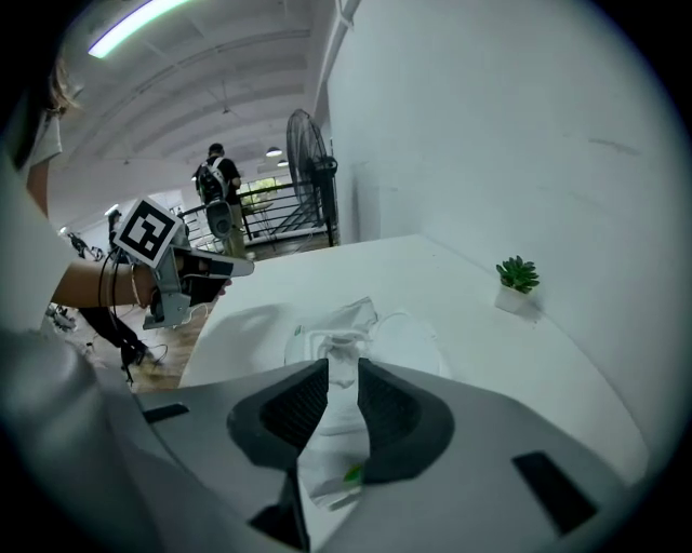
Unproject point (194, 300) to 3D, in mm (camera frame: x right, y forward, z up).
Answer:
(-235, 198, -32)

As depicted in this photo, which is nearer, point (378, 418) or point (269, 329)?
point (378, 418)

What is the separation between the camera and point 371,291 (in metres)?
0.288

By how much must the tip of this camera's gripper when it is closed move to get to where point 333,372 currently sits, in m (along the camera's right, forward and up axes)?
(-0.004, 0.030, -0.031)

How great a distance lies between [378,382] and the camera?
8.1 centimetres

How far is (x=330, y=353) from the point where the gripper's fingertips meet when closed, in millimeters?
45

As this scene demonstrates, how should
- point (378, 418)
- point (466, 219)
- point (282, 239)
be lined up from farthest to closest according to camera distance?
point (282, 239) → point (466, 219) → point (378, 418)

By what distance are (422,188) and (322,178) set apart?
28.78 inches

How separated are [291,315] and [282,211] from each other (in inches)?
119.83

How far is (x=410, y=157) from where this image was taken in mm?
466

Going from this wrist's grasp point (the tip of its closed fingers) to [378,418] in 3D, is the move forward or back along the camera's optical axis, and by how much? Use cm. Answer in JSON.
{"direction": "back", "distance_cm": 2.8}

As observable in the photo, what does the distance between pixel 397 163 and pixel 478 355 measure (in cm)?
68.1

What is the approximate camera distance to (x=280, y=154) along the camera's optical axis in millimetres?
3419

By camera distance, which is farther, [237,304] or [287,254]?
[287,254]

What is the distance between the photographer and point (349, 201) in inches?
51.69

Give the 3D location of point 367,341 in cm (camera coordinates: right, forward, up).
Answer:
(2.2, 16.2, -6.4)

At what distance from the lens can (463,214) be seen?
34.1cm

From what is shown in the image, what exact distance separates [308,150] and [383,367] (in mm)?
1196

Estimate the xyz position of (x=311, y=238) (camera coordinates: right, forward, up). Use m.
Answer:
(-0.616, 2.873, 0.759)

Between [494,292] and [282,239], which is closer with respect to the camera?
[494,292]

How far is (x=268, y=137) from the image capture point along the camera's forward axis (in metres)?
3.132

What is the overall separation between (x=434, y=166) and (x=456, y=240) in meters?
0.226

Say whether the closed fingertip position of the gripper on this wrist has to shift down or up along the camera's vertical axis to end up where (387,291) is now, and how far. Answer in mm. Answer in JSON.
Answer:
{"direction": "up", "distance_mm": 33}

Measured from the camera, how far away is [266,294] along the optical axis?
1.002ft

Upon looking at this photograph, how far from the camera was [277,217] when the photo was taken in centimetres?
269.6

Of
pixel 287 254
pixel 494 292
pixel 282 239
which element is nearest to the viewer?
pixel 494 292

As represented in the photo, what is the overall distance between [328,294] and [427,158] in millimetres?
492
